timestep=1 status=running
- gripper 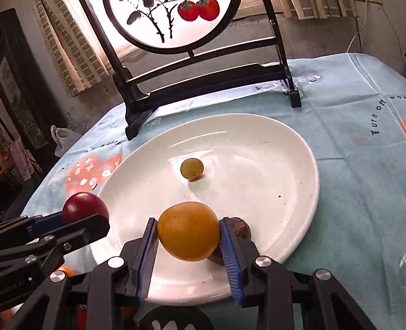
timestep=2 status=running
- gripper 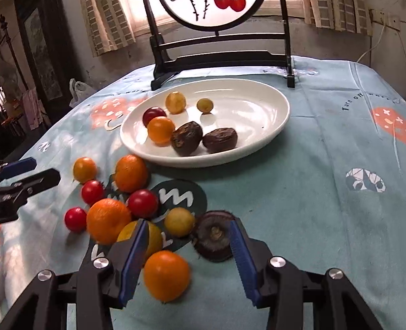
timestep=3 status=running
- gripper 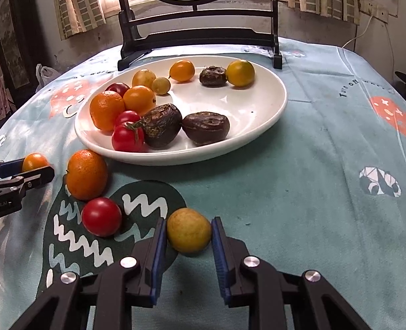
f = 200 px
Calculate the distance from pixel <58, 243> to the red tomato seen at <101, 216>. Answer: As the crow flies, pixel <58, 243> to the red tomato seen at <101, 216> is 2.5 in.
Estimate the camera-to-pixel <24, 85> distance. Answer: In this image, the depth of pixel <24, 85> is roughly 41.9 in.
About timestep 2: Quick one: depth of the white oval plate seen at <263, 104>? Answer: Along the camera's viewing axis, the white oval plate seen at <263, 104> is 12.8 in out.
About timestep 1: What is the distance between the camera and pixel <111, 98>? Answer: Pixel <111, 98> lies at roughly 46.8 in from the camera.
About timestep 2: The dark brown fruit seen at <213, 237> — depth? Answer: The dark brown fruit seen at <213, 237> has a depth from the camera of 6.1 in.
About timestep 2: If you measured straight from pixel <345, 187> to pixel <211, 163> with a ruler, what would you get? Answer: Pixel <345, 187> and pixel <211, 163> are 5.7 in apart.
